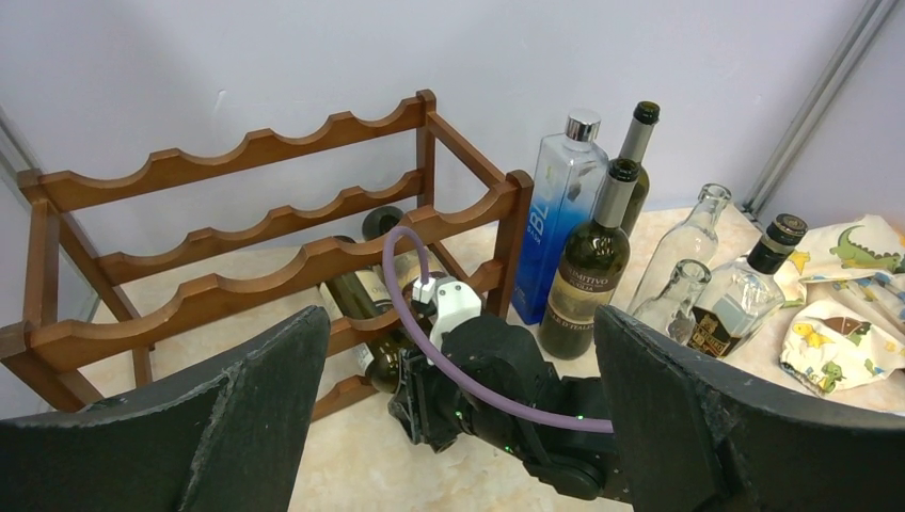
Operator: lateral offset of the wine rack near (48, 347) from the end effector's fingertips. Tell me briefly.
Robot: Maybe 11.3 inches left.
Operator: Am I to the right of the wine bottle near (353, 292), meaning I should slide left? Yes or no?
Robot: yes
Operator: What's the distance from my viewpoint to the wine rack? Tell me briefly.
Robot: About 12.6 inches from the camera.
